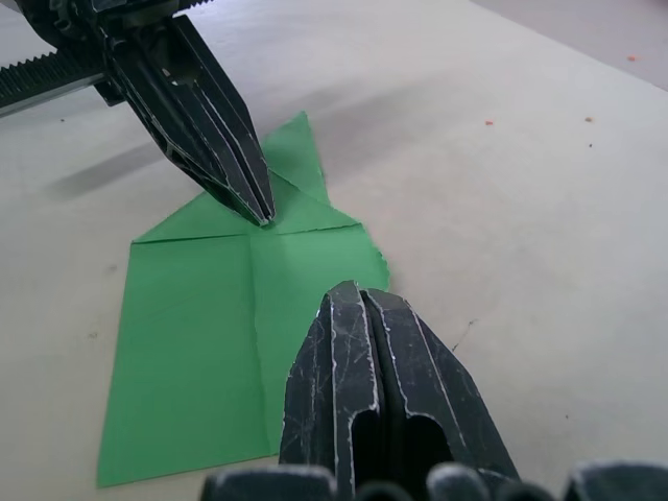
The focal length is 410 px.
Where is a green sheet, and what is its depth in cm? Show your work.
Pixel: (221, 300)
Edges: (105, 425), (360, 225)
Apparent size = √((360 - 105)² + (425 - 225)²) = 324 px
Actual size ≈ 9.9 cm
Distance from the camera = focal length × actual size / apparent size = 410 × 9.9 / 324 = 12.5 cm
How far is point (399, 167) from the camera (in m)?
0.163
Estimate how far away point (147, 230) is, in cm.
14.5
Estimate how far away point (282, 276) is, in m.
0.136
